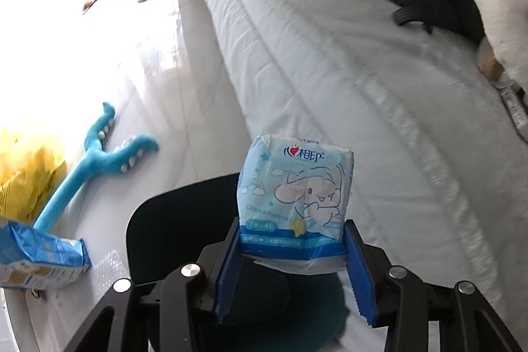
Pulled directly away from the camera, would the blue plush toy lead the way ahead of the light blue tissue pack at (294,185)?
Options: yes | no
yes

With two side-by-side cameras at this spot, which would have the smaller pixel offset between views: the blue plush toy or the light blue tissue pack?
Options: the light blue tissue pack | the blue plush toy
the blue plush toy

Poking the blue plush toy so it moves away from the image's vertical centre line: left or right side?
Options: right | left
right

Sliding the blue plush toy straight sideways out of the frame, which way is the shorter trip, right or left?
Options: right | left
left

